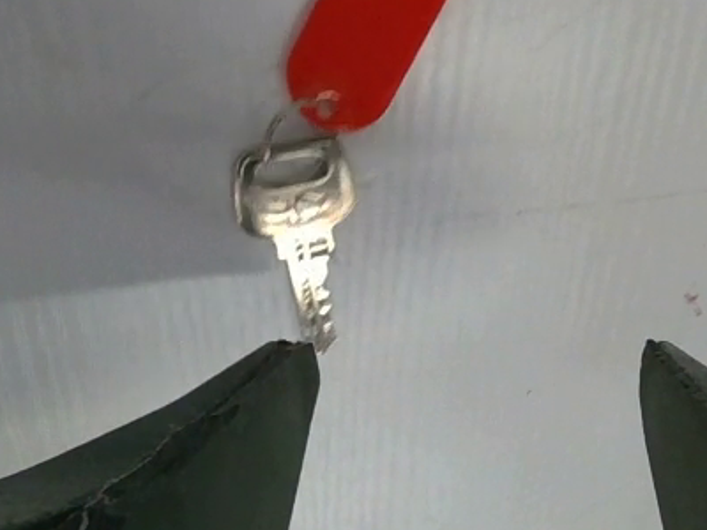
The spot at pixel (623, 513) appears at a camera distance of 26 centimeters.
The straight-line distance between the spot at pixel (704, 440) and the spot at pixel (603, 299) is 11 centimeters.
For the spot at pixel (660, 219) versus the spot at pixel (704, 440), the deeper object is the spot at pixel (660, 219).
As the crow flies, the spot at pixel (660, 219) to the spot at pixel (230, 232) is 12 centimeters.
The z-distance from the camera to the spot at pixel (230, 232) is 17 centimeters.
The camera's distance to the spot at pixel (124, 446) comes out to 10 centimeters.
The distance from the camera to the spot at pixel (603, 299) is 21 centimeters.
